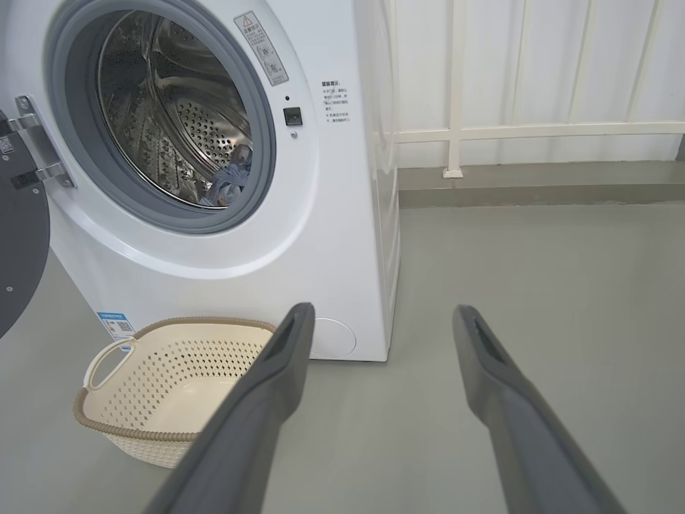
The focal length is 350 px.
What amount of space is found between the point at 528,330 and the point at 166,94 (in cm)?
87.0

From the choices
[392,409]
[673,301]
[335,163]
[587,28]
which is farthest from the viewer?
[587,28]

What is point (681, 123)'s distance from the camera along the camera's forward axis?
98.2cm

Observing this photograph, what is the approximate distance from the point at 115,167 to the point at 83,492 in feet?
1.59

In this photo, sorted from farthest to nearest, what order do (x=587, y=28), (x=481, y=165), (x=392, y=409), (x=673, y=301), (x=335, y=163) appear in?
(x=481, y=165) → (x=587, y=28) → (x=673, y=301) → (x=392, y=409) → (x=335, y=163)

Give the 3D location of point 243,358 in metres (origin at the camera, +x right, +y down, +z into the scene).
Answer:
(-0.170, 0.177, 0.627)

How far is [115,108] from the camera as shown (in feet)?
1.98

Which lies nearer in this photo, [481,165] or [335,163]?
[335,163]

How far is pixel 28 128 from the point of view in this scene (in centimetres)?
49.5

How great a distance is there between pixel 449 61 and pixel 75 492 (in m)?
1.29

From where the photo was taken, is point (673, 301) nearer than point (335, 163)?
No

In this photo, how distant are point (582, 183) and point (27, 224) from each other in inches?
51.98

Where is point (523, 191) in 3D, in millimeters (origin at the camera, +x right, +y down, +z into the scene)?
(589, -212, 1094)

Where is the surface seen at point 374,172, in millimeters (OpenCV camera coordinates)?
(45, -114, 472)

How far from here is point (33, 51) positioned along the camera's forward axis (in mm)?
452

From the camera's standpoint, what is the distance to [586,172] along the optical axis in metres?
1.11

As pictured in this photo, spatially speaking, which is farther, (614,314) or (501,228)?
(501,228)

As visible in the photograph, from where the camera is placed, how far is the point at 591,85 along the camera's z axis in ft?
3.30

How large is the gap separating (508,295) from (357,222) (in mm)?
468

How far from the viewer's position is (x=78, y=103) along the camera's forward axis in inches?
19.81

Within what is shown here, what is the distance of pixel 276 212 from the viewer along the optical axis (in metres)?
0.52

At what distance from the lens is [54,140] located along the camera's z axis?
0.52m

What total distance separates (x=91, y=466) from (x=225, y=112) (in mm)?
661
